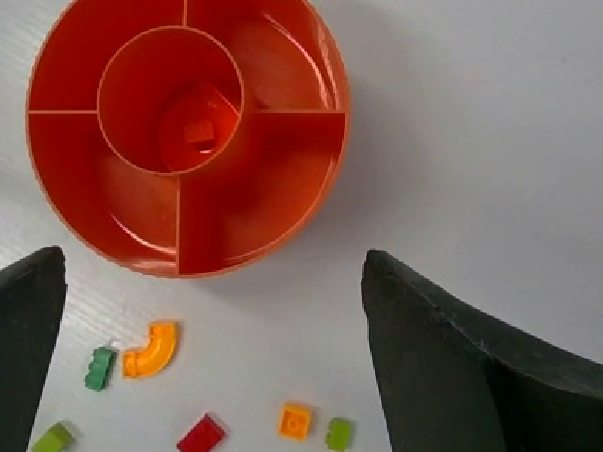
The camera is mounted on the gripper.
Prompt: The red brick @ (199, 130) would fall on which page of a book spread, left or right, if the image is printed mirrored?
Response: right

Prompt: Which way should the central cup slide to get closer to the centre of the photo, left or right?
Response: right

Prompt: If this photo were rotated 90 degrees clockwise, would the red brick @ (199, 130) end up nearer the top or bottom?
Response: top

